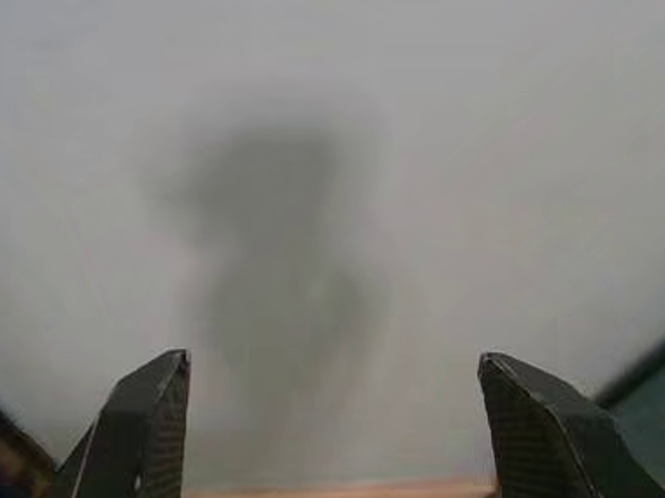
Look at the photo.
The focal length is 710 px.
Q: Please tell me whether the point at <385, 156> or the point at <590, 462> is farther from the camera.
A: the point at <385, 156>
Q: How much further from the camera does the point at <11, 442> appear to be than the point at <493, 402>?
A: ~0.400 m
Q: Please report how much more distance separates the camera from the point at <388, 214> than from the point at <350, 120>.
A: ~0.045 m
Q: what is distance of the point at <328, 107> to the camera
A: ~0.236 m
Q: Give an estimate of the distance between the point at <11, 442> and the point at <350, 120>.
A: ~0.408 m
